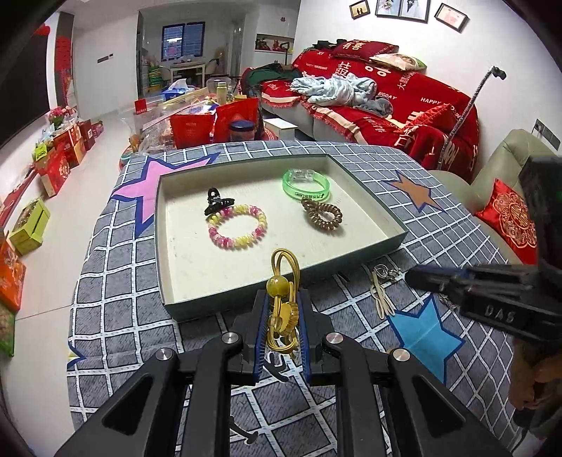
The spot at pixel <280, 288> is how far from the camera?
The depth is 12 centimeters.
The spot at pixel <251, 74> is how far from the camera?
The depth is 208 centimeters.
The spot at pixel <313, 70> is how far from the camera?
The depth is 201 centimeters.
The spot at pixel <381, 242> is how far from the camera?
The depth is 23 centimeters.
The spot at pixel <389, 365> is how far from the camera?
The depth is 6 centimeters.
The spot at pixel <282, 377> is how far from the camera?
The depth is 15 centimeters.
